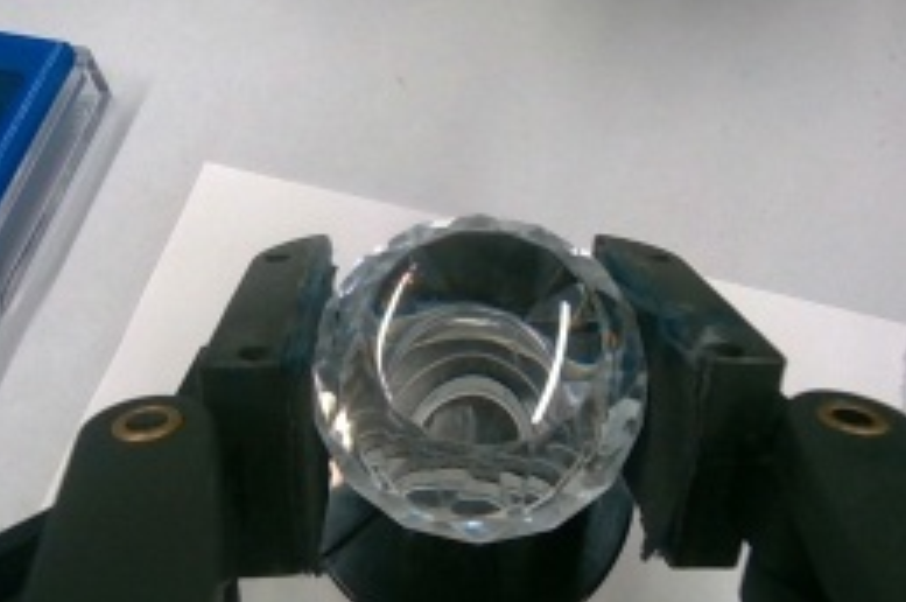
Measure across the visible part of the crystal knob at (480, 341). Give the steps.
Actual size ≈ 3.9 cm
Endpoints: (480, 218), (480, 540)
Size in pixels = 540 − 218 = 322 px
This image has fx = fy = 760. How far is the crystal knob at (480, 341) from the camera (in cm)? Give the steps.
Depth = focal length × actual size ÷ size in pixels = 760 × 3.9 ÷ 322 = 9.2 cm
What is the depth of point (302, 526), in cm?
8.5
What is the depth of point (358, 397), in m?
0.088
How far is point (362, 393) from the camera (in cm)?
8.8
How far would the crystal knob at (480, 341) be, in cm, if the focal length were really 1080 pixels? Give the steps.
Depth = focal length × actual size ÷ size in pixels = 1080 × 3.9 ÷ 322 = 13.1 cm
